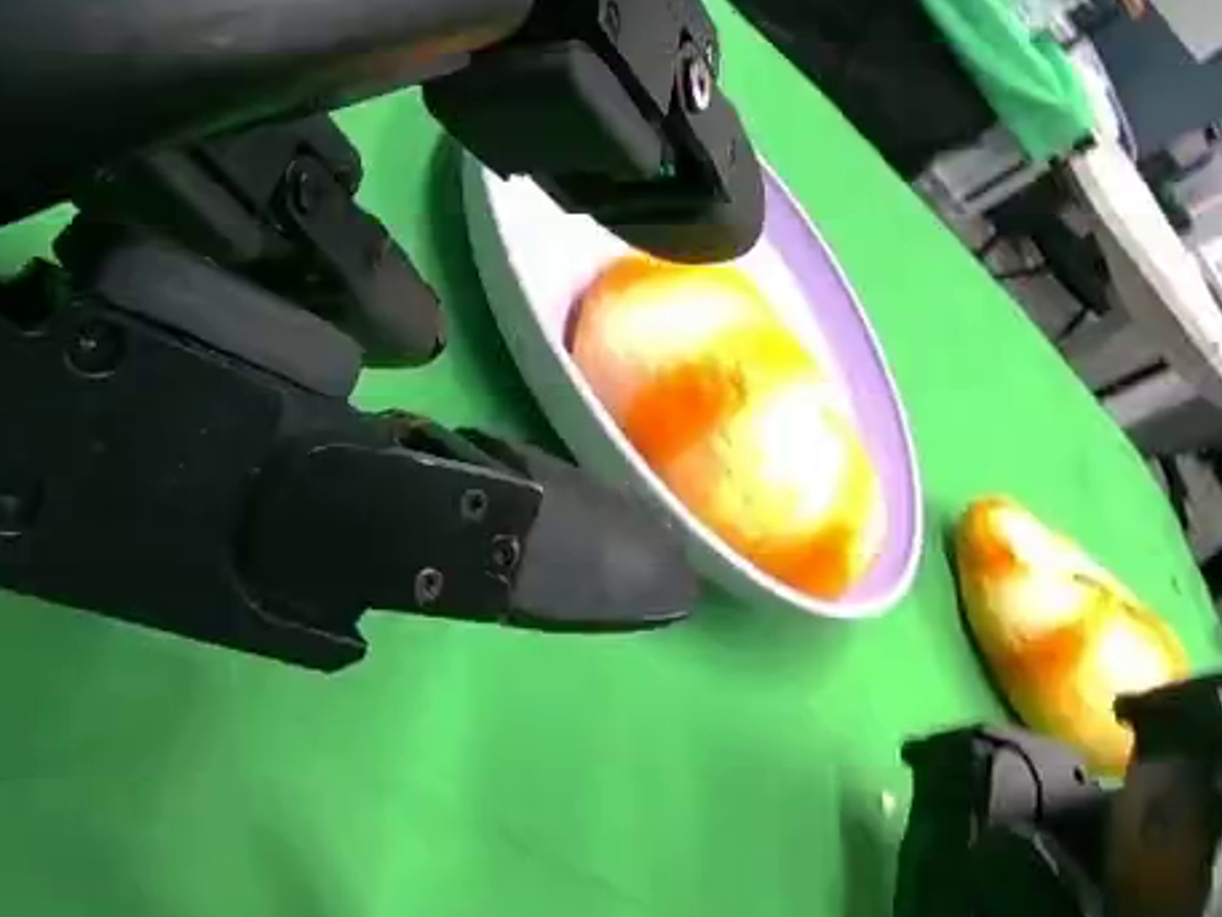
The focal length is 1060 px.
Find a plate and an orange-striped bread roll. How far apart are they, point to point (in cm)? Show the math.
Plate: at (546, 241), depth ≈ 30.5 cm
Orange-striped bread roll: at (683, 348), depth ≈ 25.1 cm
Offset in the image plane ≈ 4.4 cm
Depth offset = 30.5 - 25.1 = 5.4 cm
Distance = sqrt(offset in the image plane^2 + depth offset^2) = sqrt(4.4^2 + 5.4^2) = 7.0 cm
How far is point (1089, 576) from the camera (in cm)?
41.4
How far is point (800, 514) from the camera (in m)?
0.249
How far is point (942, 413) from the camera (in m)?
0.494
